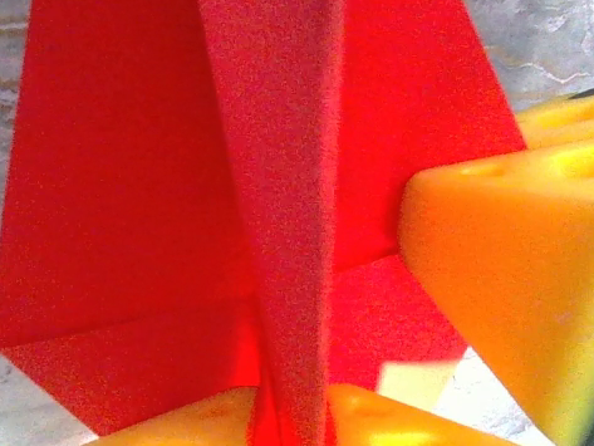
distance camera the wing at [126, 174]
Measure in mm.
78 mm
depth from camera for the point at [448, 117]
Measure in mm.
78 mm
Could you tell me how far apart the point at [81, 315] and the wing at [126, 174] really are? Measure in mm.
25 mm
